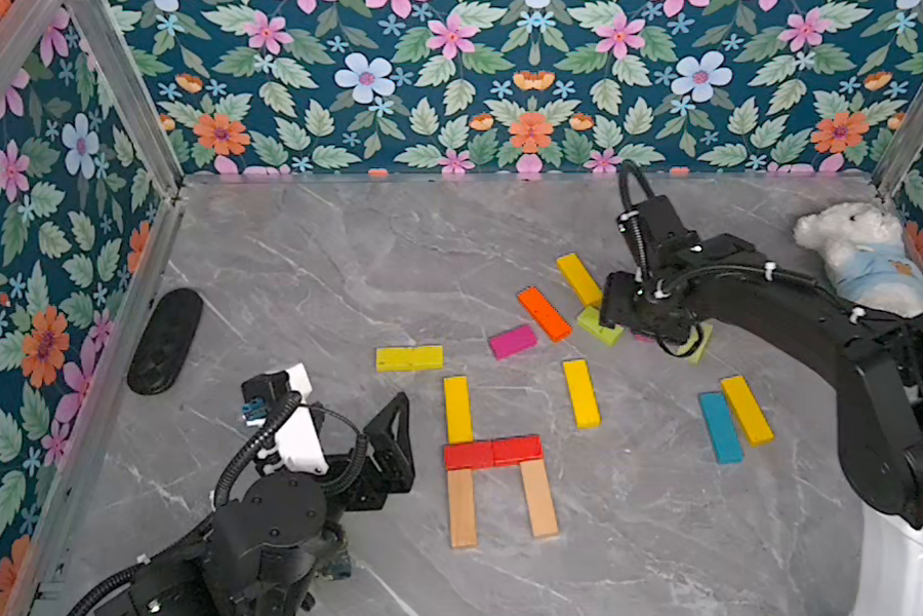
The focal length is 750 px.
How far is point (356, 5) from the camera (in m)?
1.03
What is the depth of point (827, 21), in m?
1.05
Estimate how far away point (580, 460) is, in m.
0.93
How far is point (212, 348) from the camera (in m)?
1.03
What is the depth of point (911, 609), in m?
0.60
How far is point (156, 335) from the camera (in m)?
1.01
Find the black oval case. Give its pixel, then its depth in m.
(168, 335), 1.006 m
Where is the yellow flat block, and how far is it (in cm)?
(430, 357), 101.0 cm
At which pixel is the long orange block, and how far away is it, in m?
(530, 298), 1.074 m
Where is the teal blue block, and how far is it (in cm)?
(727, 444), 94.0 cm
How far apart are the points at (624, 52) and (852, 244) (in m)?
0.41
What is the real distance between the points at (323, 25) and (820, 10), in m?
0.69
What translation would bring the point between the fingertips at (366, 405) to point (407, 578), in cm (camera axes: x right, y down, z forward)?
2.4, 22.2, 13.0
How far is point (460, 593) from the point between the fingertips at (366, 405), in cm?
27.5
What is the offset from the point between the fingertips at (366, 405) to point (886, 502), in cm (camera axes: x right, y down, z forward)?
40.3, 3.3, -17.5
